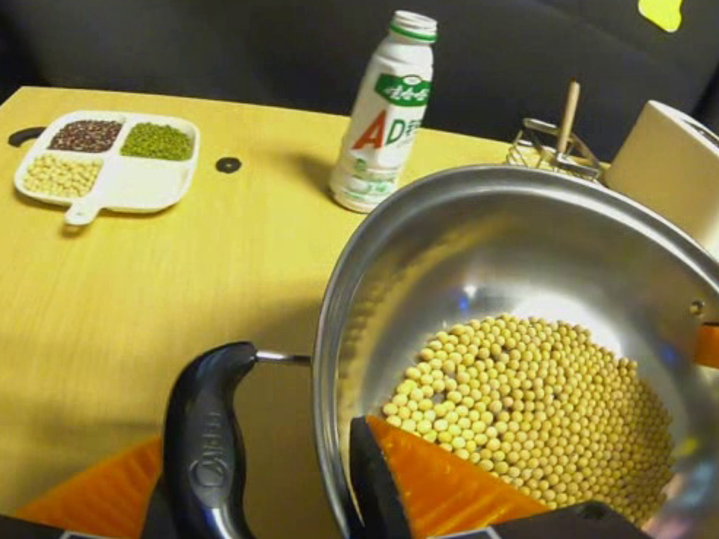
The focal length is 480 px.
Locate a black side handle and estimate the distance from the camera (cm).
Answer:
(212, 461), 10.3 cm

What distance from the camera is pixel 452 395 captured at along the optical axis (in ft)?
0.708

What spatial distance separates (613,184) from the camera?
61.3 centimetres

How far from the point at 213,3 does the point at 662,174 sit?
2.095ft

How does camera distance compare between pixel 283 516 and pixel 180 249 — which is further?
pixel 180 249

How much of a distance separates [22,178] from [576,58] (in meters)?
0.838

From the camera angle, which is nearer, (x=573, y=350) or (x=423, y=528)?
(x=423, y=528)

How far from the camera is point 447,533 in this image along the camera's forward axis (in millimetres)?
84

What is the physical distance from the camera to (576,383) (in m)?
0.239

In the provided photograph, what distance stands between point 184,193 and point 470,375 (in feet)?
0.900

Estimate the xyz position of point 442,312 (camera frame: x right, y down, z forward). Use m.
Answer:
(0.043, 0.026, 0.239)

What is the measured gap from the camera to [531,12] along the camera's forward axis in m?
0.597

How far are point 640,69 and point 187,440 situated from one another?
1007 mm

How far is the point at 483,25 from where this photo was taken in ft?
1.960

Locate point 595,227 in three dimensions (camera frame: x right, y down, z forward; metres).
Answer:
(0.139, -0.022, 0.247)

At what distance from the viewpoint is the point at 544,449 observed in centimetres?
20.5

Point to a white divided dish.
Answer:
[107, 163]

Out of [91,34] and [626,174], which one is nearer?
[91,34]

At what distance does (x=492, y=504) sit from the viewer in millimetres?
95

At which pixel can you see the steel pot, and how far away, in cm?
(506,293), 25.9 cm
